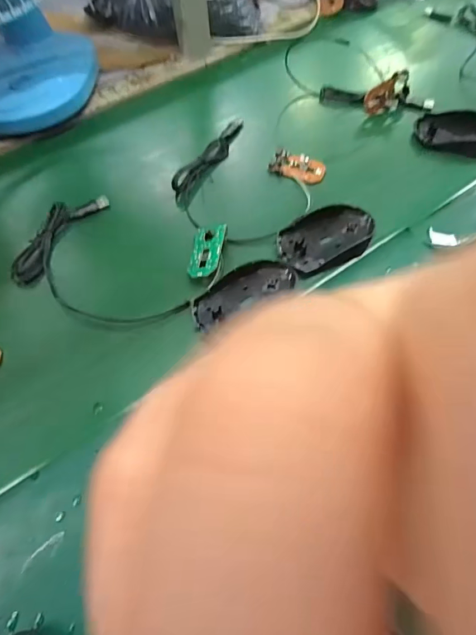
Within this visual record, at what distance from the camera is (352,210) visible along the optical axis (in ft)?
1.543

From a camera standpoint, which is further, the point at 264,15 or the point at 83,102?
the point at 264,15

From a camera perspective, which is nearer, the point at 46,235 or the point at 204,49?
the point at 46,235

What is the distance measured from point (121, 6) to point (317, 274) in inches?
21.85

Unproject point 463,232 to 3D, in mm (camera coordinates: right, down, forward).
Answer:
(250, -97, 449)

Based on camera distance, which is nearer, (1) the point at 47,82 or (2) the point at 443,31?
(1) the point at 47,82

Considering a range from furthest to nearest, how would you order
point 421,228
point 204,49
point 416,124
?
point 204,49 → point 416,124 → point 421,228

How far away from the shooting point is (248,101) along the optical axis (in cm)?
73.1

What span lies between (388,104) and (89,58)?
42.9cm

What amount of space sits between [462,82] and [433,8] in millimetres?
184

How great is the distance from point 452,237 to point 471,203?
49 millimetres

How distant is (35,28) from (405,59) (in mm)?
589

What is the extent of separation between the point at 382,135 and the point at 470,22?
328 millimetres

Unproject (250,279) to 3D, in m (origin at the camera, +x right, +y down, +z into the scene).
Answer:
(0.013, -0.044, 0.440)

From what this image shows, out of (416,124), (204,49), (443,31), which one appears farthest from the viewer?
(443,31)

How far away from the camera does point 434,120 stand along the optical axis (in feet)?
1.733

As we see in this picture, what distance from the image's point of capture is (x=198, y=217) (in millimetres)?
761

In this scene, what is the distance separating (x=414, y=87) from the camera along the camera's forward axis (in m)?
0.608

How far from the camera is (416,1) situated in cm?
66.2

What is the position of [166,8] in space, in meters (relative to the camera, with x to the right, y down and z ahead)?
(-0.107, -0.468, 0.582)

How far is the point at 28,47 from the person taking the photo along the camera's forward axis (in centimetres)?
55.0

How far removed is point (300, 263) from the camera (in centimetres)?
44.2

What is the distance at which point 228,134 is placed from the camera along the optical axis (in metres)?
0.523
